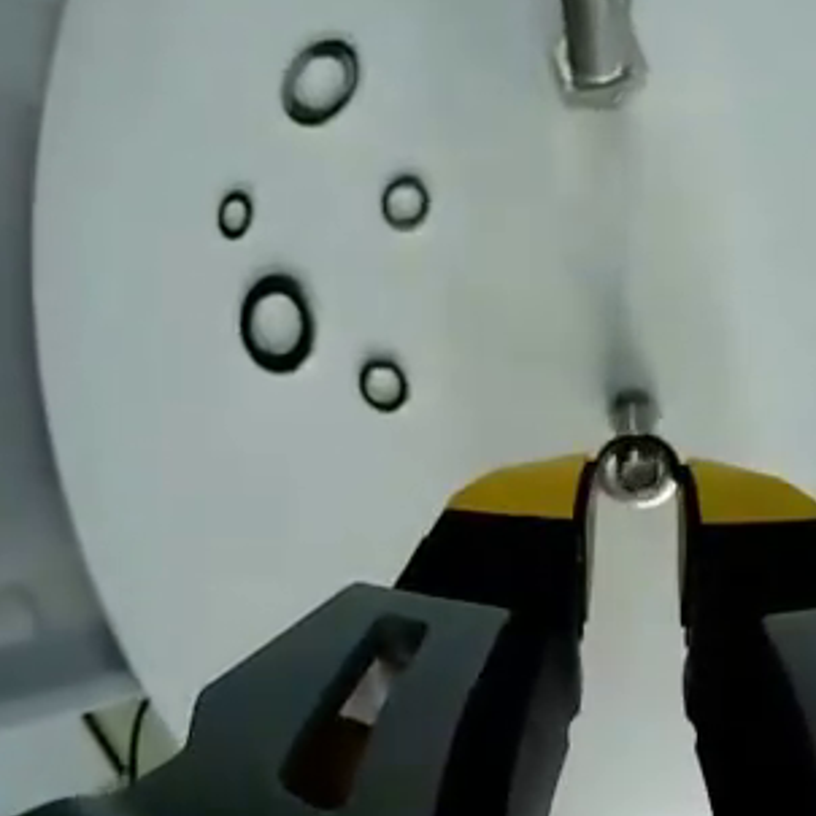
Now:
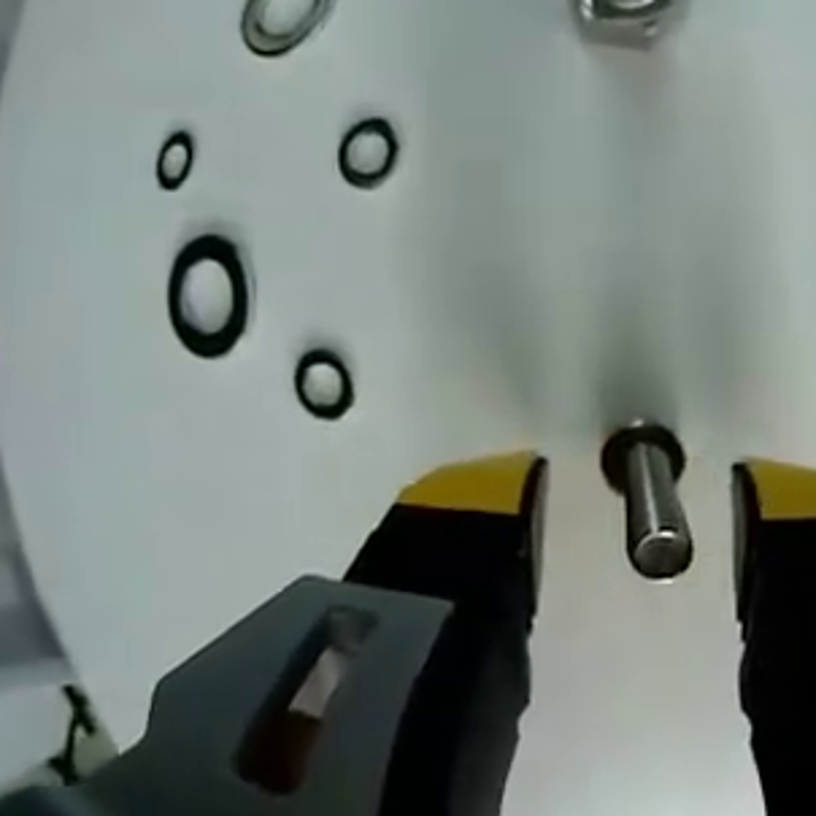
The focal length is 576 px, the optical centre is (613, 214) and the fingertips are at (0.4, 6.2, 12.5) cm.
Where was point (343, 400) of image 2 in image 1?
[401, 396]
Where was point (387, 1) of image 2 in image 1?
[407, 75]
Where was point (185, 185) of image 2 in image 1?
[246, 234]
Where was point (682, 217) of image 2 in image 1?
[652, 245]
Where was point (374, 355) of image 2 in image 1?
[425, 360]
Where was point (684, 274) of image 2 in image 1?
[662, 295]
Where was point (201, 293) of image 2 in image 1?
[270, 321]
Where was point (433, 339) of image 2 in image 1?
[471, 345]
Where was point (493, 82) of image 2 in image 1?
[499, 143]
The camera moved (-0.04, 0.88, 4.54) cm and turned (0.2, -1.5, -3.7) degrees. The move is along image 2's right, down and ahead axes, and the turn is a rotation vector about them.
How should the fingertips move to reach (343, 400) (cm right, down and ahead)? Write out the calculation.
Match in image 1: (401, 396)
Lens distortion: too large to triangulate
Estimated depth ≈ 13.1 cm
Right of the camera ≈ -7.0 cm
Down from the camera ≈ 4.8 cm
From the fingertips = (right, down, depth) - fingertips = (-7.0, 4.8, 13.1) - (0.4, 6.2, 12.5) = (-7.4, -1.4, 0.6) cm
Between the fingers? no
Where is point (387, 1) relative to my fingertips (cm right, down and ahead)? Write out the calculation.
Match in image 1: (407, 75)
Lens distortion: too large to triangulate
Estimated depth ≈ 14.9 cm
Right of the camera ≈ -6.5 cm
Down from the camera ≈ -6.2 cm
From the fingertips = (right, down, depth) - fingertips = (-6.5, -6.2, 14.9) - (0.4, 6.2, 12.5) = (-6.9, -12.4, 2.4) cm
Between the fingers? no
